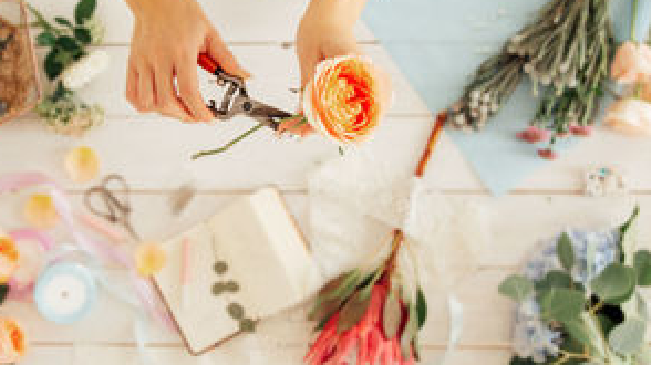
Guess how far the pruning shears is from the lens. Round it. Write numbers in words.
Seventy-two centimetres
How far is the dried flower bunch located at (559, 45) from me, looking through this camera? Round it. Write numbers in words.
Ninety-six centimetres
I'd like the distance from the camera to the blue tissue paper sheet. Round it. Write numbers in words.
One hundred three centimetres
